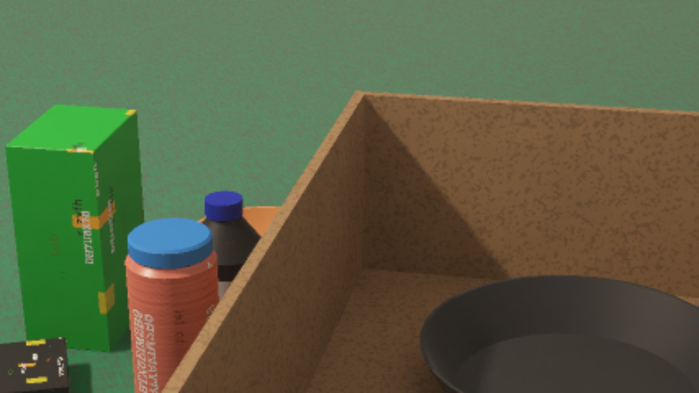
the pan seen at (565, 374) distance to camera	112 cm
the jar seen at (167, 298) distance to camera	101 cm
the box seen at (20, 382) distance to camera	107 cm
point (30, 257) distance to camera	115 cm
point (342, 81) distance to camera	183 cm
